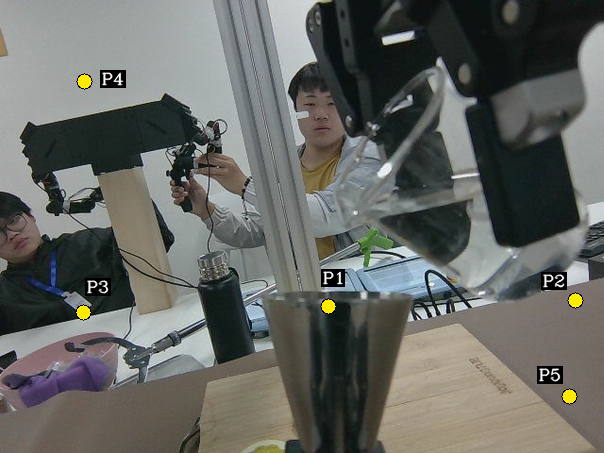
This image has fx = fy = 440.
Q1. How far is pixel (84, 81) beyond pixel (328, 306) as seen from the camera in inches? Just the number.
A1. 85.7

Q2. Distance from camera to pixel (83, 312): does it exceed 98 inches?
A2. No

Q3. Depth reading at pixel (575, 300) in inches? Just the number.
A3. 23.2

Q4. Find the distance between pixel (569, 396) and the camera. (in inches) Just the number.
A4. 16.4

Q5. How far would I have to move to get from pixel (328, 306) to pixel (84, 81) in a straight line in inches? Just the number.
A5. 101.5

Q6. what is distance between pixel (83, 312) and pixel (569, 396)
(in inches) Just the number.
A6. 51.9

